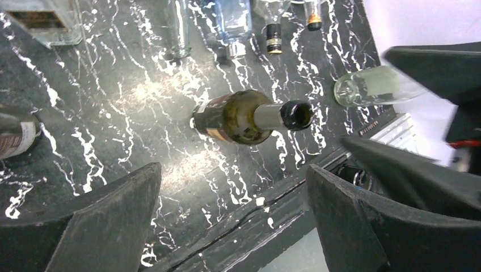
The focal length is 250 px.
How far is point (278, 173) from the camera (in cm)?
55.6
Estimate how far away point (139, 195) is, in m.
0.115
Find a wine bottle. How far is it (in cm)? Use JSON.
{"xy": [20, 132], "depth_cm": 30.4}
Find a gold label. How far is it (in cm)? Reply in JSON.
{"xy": [36, 20], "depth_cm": 28.8}
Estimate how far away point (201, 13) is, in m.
0.469
